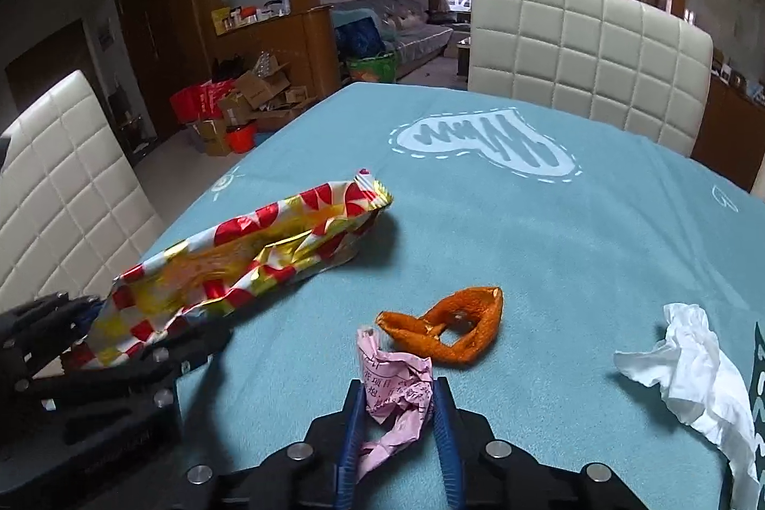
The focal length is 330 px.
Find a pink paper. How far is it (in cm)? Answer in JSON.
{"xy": [396, 379], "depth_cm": 11.8}
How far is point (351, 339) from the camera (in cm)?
15.0
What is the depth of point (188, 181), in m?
1.80
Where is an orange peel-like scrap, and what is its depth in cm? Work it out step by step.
Location: (478, 305)
Opposite edges: (399, 345), (501, 316)
Span in the image = √((501 - 399)² + (345 - 316)²) = 106 px
Actual span ≈ 4.3 cm
Depth = focal length · actual span / span in the image = 330 · 4.3 / 106 = 13.4 cm
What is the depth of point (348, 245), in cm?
17.5
